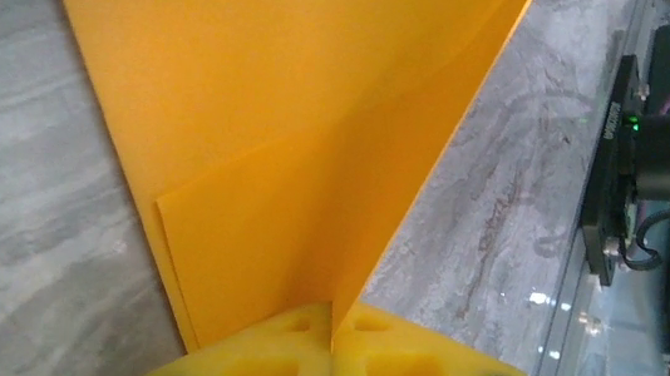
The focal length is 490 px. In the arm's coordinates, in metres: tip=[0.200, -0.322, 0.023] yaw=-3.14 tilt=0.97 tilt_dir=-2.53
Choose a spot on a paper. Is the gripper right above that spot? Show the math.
Paper: pixel (291, 30)
Going straight down, the gripper lands at: (286, 317)
Error right in the picture ≈ -0.005 m
Error up in the picture ≈ 0.057 m
Picture right, in the arm's axes = (cos(yaw), sin(yaw)) = (cos(-3.14), sin(-3.14)) = (-1.000, -0.002)
Picture up, in the arm's axes = (-sin(yaw), cos(yaw)) = (0.002, -1.000)
Move = error right * picture right + error up * picture up = -0.005 * (-1.000, -0.002) + 0.057 * (0.002, -1.000) = (0.005, -0.057) m
New position = tip + move = (0.200, -0.322) + (0.005, -0.057) = (0.205, -0.379) m
Length of the move = sqrt(0.005^2 + (-0.057)^2) = 0.057 m
Lined up (within 0.02 m)? 0.057 >= 0.02, so no
